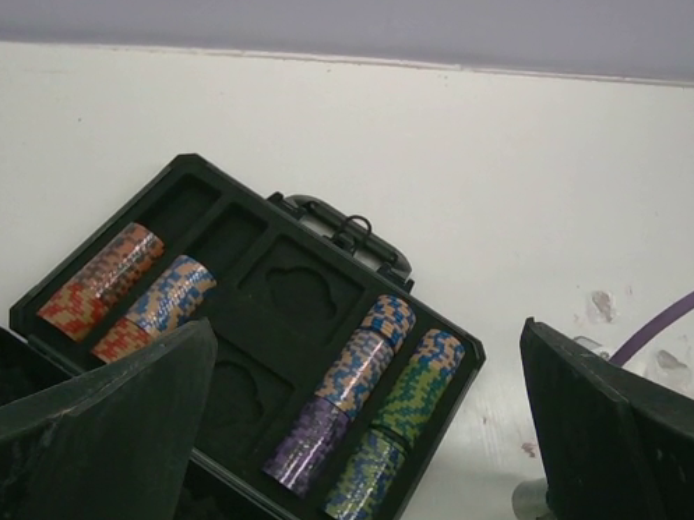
Camera distance of point (277, 113) in inches?
Answer: 24.4 inches
Camera distance of point (680, 410) in inches?
Answer: 3.2 inches
Camera distance of point (94, 180) in inches?
Answer: 21.6 inches
Camera distance of point (0, 372) in inches?
Answer: 14.7 inches
Camera distance of point (71, 495) in inches?
Answer: 3.4 inches
